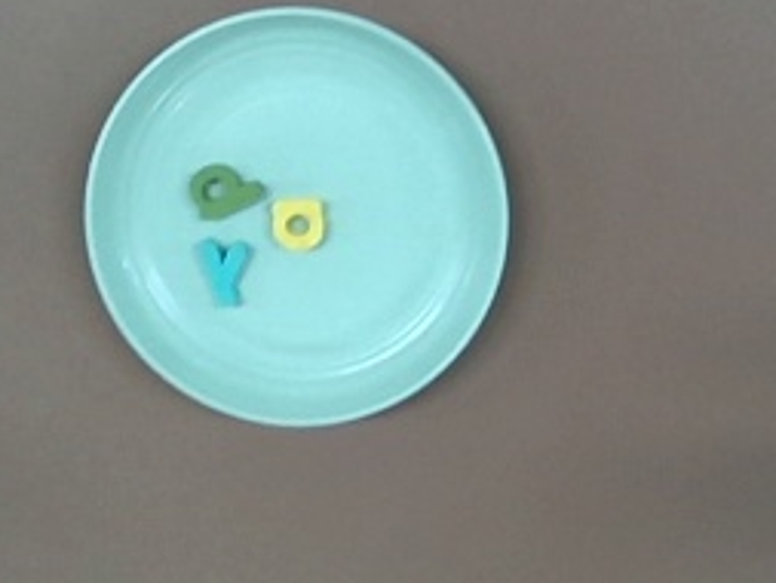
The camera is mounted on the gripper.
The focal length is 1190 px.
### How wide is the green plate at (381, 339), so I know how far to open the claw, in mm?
Approx. 201 mm.

